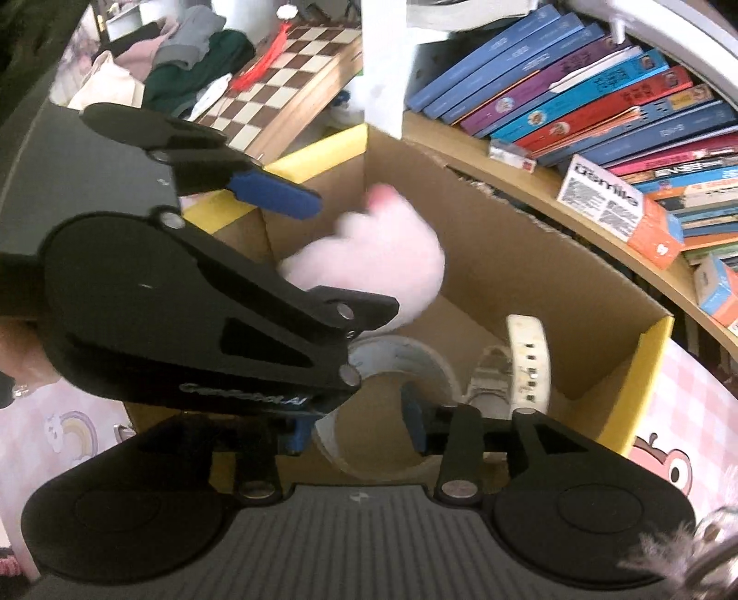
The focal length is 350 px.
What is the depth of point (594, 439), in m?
0.120
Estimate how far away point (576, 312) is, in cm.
17.2
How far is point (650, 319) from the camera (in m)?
0.134
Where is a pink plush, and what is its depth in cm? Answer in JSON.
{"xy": [385, 250], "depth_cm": 20.9}
